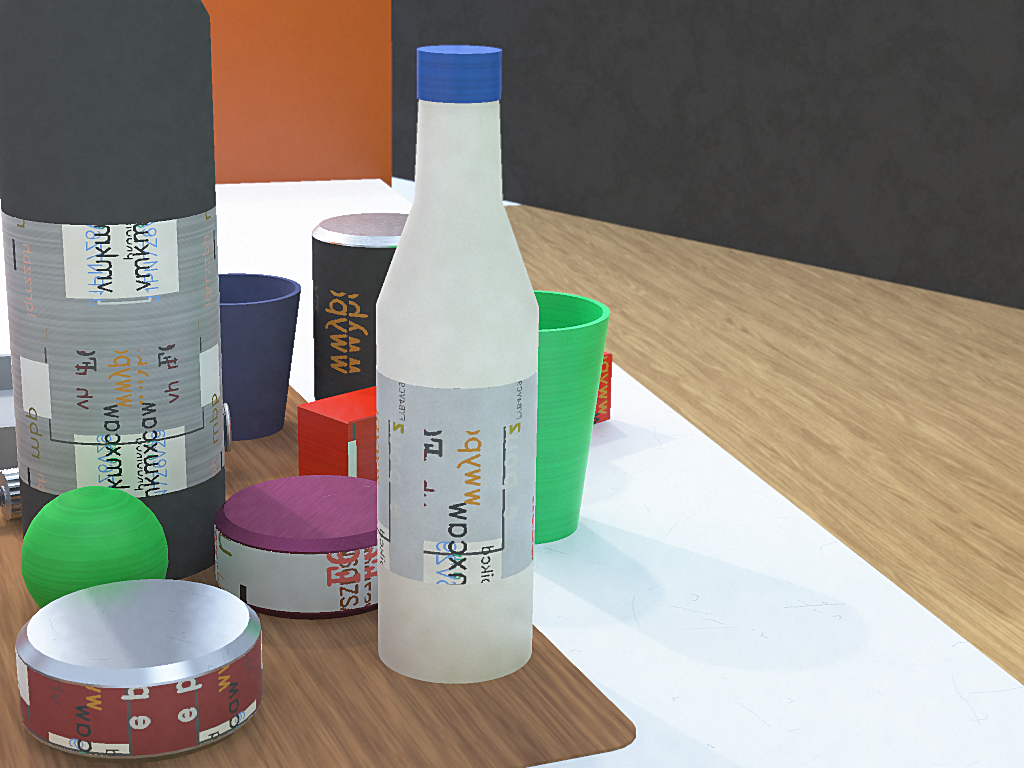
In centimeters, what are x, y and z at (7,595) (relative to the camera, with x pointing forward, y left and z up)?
(72.3, 20.9, -8.8)

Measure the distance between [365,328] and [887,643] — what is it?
1.112ft

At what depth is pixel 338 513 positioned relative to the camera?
72.3 centimetres

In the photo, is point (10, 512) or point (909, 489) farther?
point (909, 489)

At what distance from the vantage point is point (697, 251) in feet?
16.163

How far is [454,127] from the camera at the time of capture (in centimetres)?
60.8

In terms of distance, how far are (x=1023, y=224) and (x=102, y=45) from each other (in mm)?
3873

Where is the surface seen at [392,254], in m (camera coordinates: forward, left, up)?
(0.899, 0.062, 0.067)

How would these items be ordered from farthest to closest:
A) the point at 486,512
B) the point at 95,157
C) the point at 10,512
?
the point at 10,512, the point at 95,157, the point at 486,512

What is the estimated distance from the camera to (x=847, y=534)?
9.248 ft

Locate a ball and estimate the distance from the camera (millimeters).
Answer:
[91,543], 663 millimeters

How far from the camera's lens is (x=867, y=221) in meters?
4.605

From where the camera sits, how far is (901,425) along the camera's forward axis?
3.386 meters

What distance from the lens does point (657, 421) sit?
97.2 cm

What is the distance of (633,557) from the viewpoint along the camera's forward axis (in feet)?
2.552

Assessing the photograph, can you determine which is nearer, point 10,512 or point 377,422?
point 377,422

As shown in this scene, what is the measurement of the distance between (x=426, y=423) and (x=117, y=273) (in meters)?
0.156

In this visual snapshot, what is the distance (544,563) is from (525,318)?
0.177m
